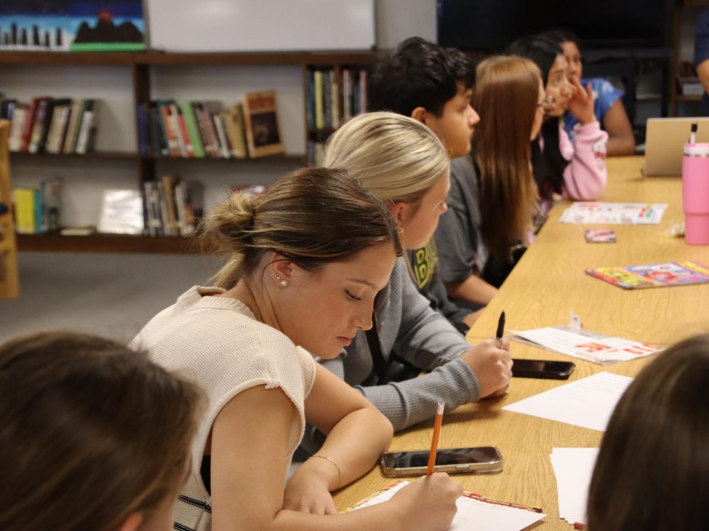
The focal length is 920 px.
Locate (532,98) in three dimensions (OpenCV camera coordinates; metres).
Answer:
(0.53, -0.49, 2.73)

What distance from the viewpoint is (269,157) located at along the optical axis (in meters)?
5.43

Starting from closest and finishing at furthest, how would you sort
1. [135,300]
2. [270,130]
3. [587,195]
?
[587,195]
[135,300]
[270,130]

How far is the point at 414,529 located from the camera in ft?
3.46

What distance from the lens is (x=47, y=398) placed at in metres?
0.68

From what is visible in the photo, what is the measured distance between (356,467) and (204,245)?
0.41 meters

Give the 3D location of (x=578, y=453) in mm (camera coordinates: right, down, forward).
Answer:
(312, 261, 1281)

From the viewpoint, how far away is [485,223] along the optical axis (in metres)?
2.74

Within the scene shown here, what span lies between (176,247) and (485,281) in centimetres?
290

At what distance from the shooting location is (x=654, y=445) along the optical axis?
2.04ft

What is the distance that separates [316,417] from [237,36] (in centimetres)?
424

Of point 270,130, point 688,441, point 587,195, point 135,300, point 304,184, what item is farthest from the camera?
point 270,130

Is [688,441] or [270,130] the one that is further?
[270,130]

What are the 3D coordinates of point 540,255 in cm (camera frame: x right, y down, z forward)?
(50, -3, 248)

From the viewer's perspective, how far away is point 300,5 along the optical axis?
5.21 meters

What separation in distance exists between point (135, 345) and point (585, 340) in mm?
1098

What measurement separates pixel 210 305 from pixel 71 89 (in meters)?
4.94

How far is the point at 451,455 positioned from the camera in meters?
1.27

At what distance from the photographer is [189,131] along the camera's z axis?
535 centimetres

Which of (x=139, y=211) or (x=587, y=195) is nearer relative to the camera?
(x=587, y=195)

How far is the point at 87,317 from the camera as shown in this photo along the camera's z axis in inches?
166

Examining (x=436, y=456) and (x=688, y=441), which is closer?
(x=688, y=441)

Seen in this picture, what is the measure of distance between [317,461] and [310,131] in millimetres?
4143
